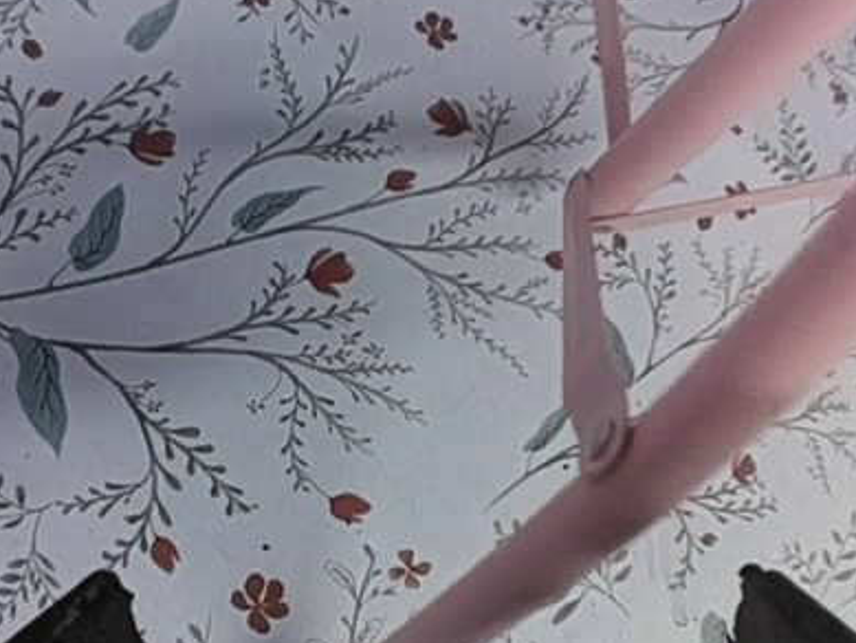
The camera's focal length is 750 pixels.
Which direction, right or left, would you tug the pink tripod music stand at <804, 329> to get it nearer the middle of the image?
Left
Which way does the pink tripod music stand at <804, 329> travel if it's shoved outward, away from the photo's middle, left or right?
Right
